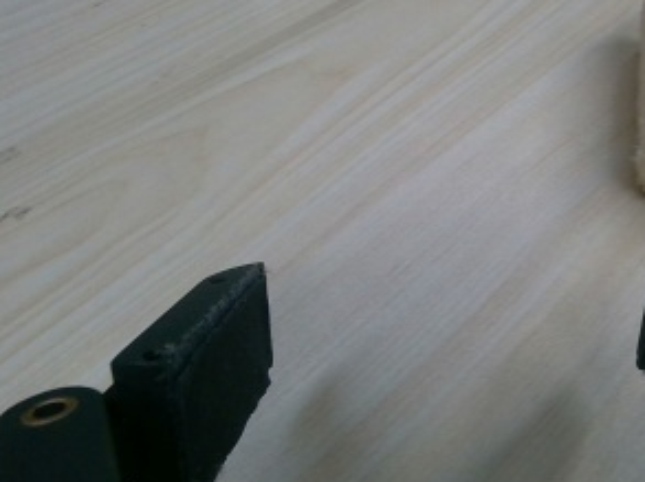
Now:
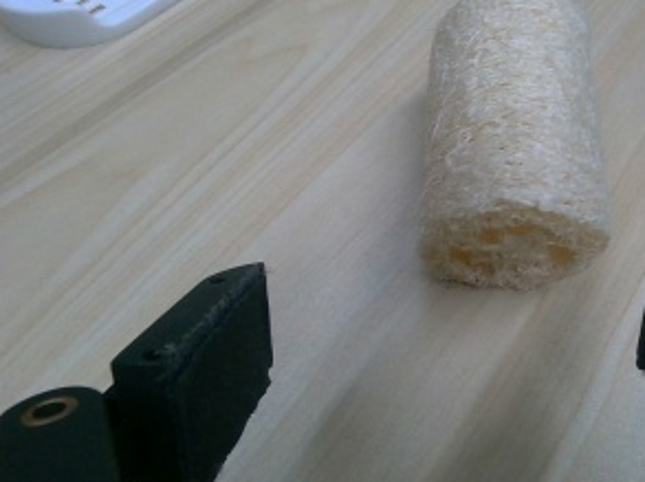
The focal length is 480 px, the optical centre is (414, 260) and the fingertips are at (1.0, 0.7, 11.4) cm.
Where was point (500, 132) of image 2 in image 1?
out of view
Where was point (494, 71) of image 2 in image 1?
out of view
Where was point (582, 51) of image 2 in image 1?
out of view
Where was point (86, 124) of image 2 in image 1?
[300, 29]
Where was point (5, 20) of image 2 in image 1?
out of view
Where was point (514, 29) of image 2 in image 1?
out of view
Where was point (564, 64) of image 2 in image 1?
out of view
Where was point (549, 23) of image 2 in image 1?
out of view
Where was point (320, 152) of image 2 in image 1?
[517, 75]
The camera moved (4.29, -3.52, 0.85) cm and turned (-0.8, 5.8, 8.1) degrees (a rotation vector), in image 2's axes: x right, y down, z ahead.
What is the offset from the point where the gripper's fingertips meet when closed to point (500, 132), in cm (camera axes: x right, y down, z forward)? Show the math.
Same point in image 1: out of view, so can't triangulate
Depth by eye ~ 10.9 cm
Right of the camera = (x - centre x) * depth / focal length = (500 - 414) * 10.9 / 480 = 2.0 cm
Down from the camera = (y - centre y) * depth / focal length = (132 - 260) * 10.9 / 480 = -2.9 cm
From the fingertips = (right, down, depth) - fingertips = (2.0, -2.9, 10.9) - (1.0, 0.7, 11.4) = (1.0, -3.6, -0.5) cm
Between the fingers? no
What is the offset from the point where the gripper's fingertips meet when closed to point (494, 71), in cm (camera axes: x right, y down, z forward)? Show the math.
Same point in image 1: out of view, so can't triangulate
Depth by eye ~ 11.9 cm
Right of the camera = (x - centre x) * depth / focal length = (494 - 414) * 11.9 / 480 = 2.0 cm
Down from the camera = (y - centre y) * depth / focal length = (71 - 260) * 11.9 / 480 = -4.7 cm
From the fingertips = (right, down, depth) - fingertips = (2.0, -4.7, 11.9) - (1.0, 0.7, 11.4) = (1.0, -5.4, 0.5) cm
Between the fingers? no
